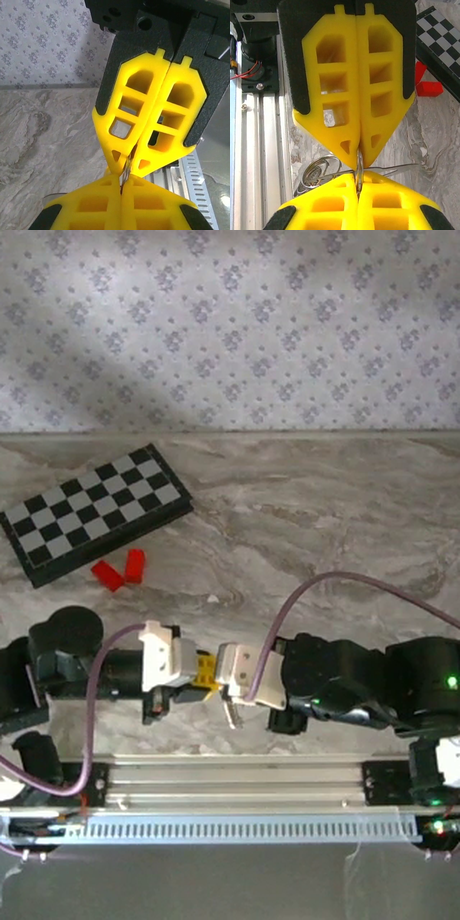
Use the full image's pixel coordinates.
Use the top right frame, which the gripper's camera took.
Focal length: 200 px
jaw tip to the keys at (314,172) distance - 303mm
